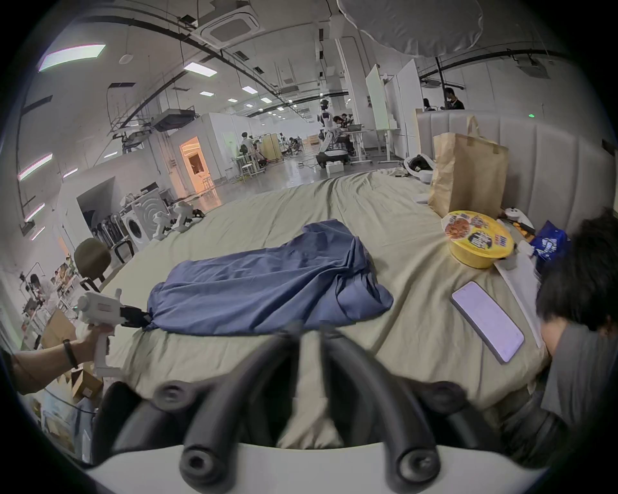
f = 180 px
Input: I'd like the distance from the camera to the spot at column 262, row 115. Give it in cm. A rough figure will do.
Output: Roughly 593 centimetres from the viewpoint.
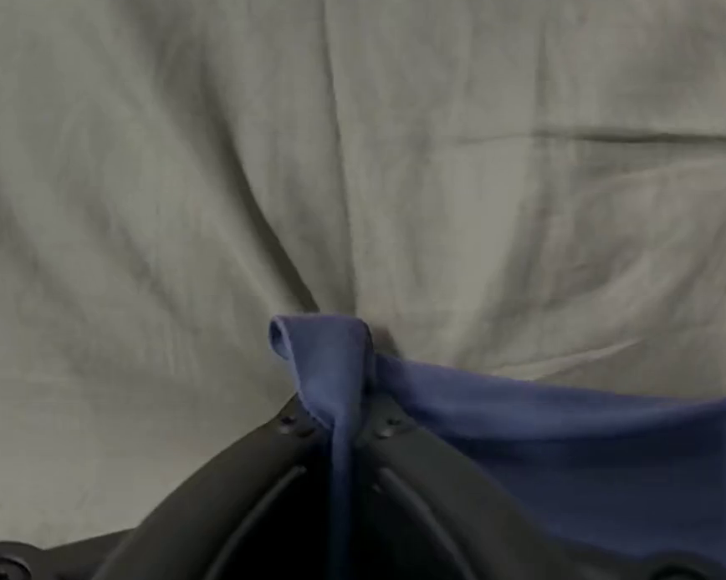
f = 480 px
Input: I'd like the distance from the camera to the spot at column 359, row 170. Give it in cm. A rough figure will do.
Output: Roughly 10 centimetres from the viewpoint.
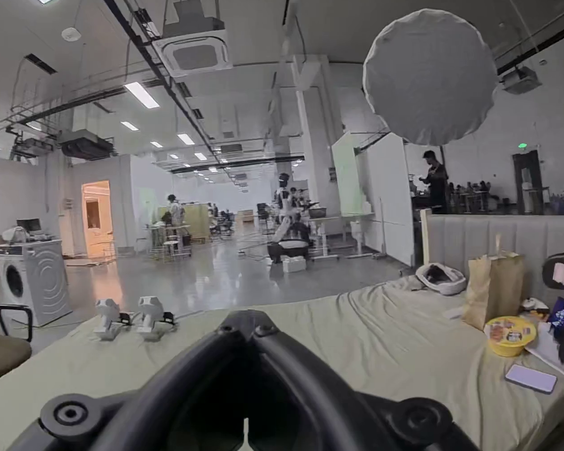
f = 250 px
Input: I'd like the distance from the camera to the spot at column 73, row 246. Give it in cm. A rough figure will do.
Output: Roughly 574 centimetres from the viewpoint.
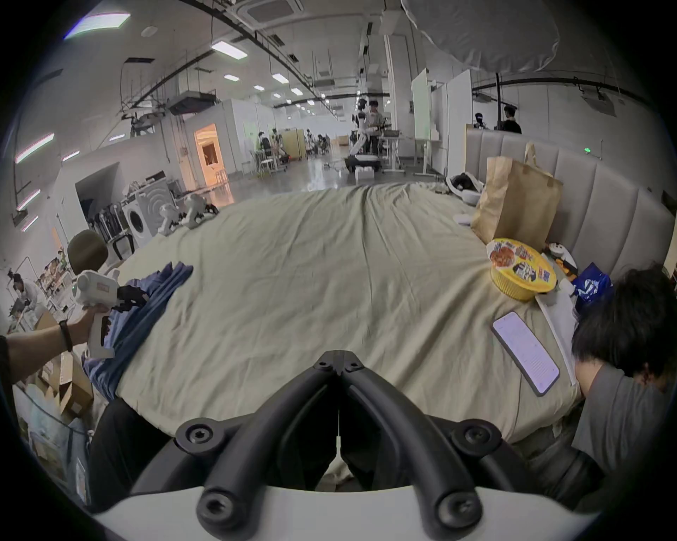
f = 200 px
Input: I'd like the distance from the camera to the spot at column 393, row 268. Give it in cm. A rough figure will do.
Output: Roughly 46 centimetres from the viewpoint.
